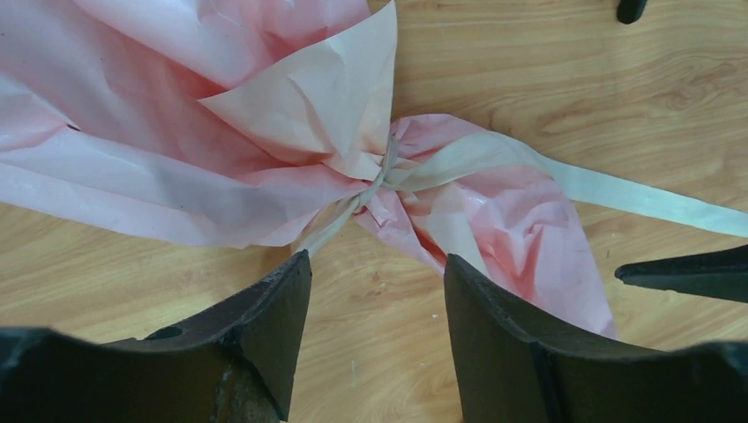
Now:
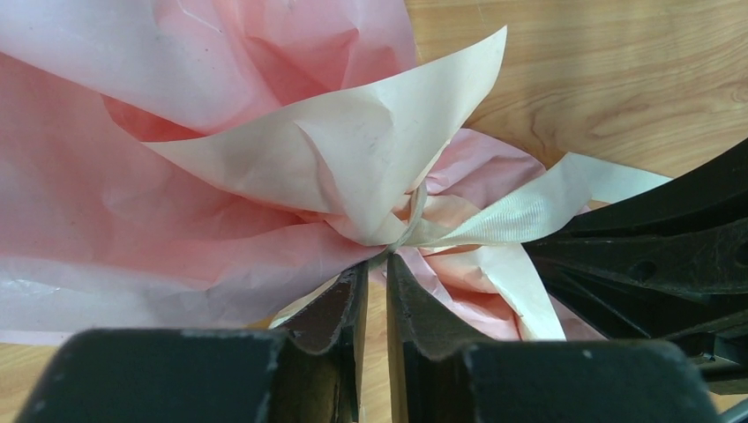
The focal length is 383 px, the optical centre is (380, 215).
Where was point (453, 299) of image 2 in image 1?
[421, 245]
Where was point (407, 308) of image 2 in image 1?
on the gripper
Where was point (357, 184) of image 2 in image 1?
[336, 134]
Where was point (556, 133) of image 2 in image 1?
[511, 129]
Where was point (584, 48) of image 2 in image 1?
[530, 62]
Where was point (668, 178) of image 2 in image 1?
[616, 173]
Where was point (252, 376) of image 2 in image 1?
on the gripper
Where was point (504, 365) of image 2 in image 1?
on the gripper
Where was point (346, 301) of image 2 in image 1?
on the gripper
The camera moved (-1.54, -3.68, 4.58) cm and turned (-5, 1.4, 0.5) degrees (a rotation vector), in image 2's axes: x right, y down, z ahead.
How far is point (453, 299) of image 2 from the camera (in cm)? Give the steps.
In image 1: (421, 245)
Lens distortion: small
Without the rotation = (421, 245) rotated by (5, -1.4, -0.5) degrees = (412, 211)
Parallax in y = 211 − 299 = -88 px
Pixels from centre = 211 − 215 = -4 px
Depth = (focal length × move down − pixels from centre × move ahead) ÷ parallax = (383 × (-3.68) − (-4) × 4.58) ÷ (-88) = (-1409.44 − (-18.32)) ÷ (-88) = -1391.12 ÷ (-88) = 15.8 cm
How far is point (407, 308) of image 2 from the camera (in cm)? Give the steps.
In image 1: it moves with the camera, so can't triangulate
Estimated depth ≈ 8.9 cm
